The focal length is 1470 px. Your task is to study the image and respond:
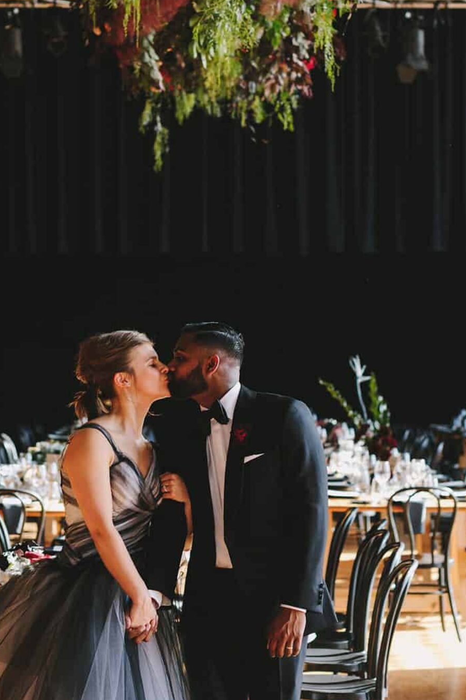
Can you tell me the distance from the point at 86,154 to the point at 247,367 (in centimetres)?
346

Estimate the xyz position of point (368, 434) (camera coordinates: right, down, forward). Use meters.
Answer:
(1.06, 0.65, 11.61)

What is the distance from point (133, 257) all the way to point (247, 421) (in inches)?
539

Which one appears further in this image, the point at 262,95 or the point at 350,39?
the point at 350,39

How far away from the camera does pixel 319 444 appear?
13.7 ft

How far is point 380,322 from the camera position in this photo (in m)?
17.7

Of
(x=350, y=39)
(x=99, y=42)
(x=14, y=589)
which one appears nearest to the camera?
(x=14, y=589)

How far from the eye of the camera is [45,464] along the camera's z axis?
10.3 m

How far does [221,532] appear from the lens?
13.6 feet

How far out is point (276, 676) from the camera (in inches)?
163

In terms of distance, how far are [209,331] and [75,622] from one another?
0.89 metres

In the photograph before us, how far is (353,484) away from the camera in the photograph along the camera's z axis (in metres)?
10.5

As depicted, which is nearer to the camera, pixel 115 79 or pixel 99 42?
pixel 99 42

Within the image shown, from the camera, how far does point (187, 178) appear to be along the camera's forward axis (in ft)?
50.4

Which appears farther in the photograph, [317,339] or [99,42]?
[317,339]

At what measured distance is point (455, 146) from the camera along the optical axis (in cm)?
1532

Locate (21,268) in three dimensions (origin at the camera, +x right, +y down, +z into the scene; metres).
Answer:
(-2.55, -0.98, 17.62)

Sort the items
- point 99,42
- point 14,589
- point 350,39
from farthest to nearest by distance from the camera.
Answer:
point 350,39
point 99,42
point 14,589

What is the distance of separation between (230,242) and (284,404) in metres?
11.4

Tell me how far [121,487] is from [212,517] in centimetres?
32

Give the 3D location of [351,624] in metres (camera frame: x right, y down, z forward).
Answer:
(0.49, 1.14, 6.24)

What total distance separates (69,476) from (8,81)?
11.8m

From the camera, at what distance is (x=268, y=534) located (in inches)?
164
